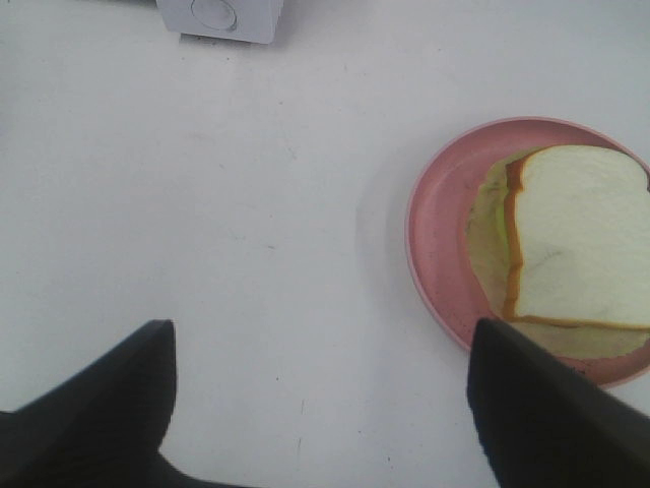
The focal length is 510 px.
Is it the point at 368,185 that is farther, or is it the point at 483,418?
the point at 368,185

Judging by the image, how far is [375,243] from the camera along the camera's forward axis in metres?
0.397

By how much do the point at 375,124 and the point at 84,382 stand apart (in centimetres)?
37.4

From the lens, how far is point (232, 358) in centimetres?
36.2

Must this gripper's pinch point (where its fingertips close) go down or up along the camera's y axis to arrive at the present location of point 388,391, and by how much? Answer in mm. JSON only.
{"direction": "down", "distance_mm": 87}

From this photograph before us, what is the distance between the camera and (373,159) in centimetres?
42.2

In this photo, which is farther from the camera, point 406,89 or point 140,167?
point 406,89

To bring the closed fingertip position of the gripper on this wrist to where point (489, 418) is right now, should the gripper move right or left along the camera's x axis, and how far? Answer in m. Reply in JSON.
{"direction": "right", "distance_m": 0.035}

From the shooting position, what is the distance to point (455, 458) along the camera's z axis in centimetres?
34.7

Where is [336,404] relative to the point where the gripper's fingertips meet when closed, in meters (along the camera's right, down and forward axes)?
(0.008, 0.094, 0.235)

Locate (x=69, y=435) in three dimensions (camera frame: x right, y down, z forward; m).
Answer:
(-0.036, 0.029, 0.071)

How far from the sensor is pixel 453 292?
37.8 centimetres

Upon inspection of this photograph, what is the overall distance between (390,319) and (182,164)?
20.7 cm

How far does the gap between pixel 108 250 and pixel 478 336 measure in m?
0.336

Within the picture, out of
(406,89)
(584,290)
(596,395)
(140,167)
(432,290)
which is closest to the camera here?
(596,395)

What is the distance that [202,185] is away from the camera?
1.338 ft

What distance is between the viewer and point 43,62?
441 mm

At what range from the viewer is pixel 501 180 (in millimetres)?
385

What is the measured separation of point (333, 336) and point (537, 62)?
0.309 metres

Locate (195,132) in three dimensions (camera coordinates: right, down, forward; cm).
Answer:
(-10.8, -7.7, 42.4)

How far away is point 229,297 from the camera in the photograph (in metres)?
0.377

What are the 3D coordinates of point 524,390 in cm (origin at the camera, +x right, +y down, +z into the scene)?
(3.7, 3.1, 9.5)

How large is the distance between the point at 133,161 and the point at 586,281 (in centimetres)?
34.8

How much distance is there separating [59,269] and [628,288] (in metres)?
0.400

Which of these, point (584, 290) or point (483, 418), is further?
point (584, 290)

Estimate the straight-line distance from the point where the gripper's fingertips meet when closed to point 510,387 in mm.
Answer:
41

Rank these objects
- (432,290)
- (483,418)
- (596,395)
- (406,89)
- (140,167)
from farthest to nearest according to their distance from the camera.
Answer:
(406,89)
(140,167)
(432,290)
(483,418)
(596,395)
